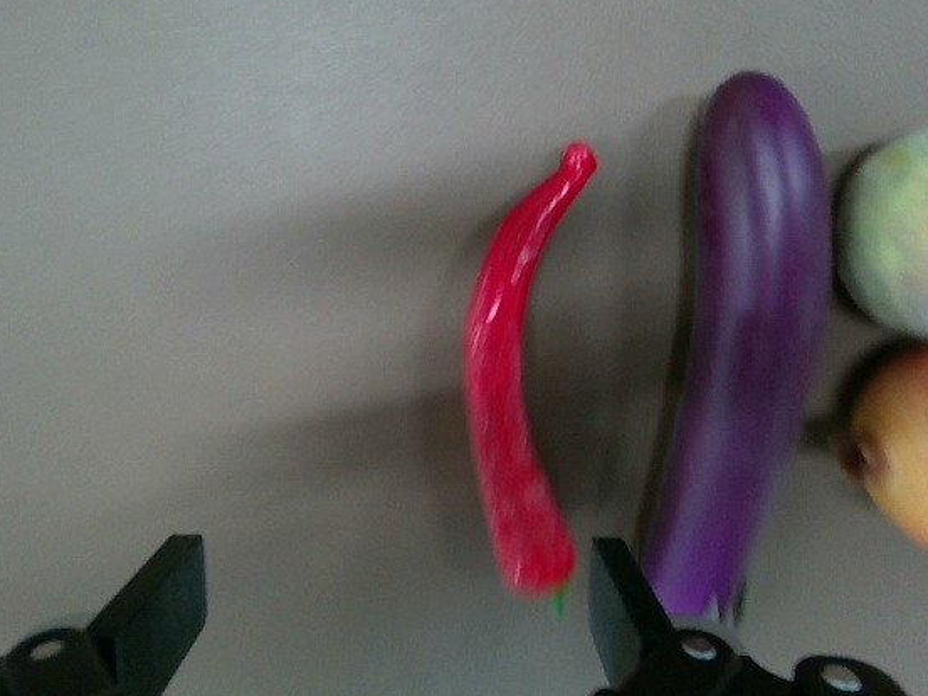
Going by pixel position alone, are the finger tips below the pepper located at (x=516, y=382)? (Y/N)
Y.
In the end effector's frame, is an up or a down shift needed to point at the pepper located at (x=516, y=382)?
Up.
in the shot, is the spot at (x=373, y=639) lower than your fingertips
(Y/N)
Y.
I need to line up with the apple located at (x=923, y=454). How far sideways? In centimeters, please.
Right by 16.6 cm.
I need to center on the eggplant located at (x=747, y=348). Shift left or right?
Right.
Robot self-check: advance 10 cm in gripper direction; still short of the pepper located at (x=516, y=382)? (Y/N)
N.
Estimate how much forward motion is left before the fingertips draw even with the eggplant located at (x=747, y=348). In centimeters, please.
4.8 cm.
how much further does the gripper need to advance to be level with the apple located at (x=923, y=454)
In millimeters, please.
46 mm.
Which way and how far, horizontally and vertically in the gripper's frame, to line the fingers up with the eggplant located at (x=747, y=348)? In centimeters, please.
Right by 10.8 cm and up by 4.4 cm.
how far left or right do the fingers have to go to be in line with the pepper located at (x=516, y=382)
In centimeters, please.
Right by 3.6 cm.
